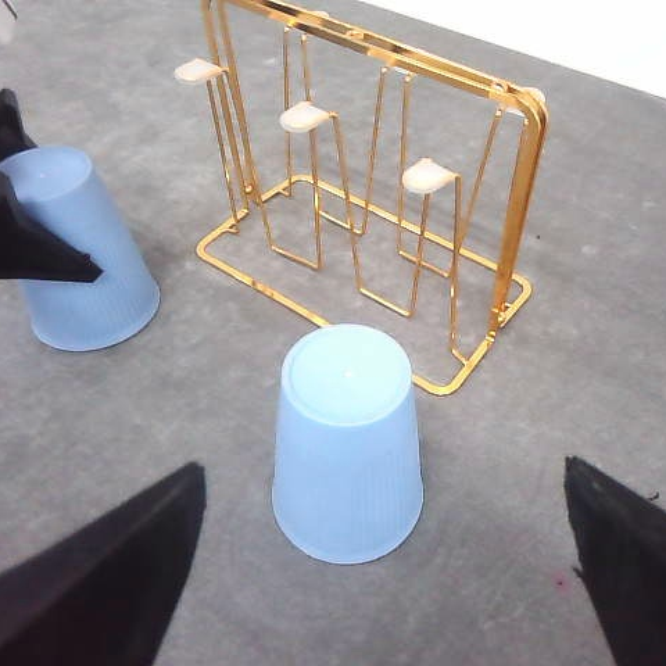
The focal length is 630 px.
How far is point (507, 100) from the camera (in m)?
0.308
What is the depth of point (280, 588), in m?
0.314
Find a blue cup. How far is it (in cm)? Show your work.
Pixel: (347, 489)
Endpoints: (276, 444), (418, 444)
Span in pixels = 418 − 276 = 142 px
Physical span ≈ 6.5 cm
Distance from the camera = focal length × physical span / span in pixels = 630 × 6.5 / 142 = 28.8 cm
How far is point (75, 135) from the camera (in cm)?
58.0
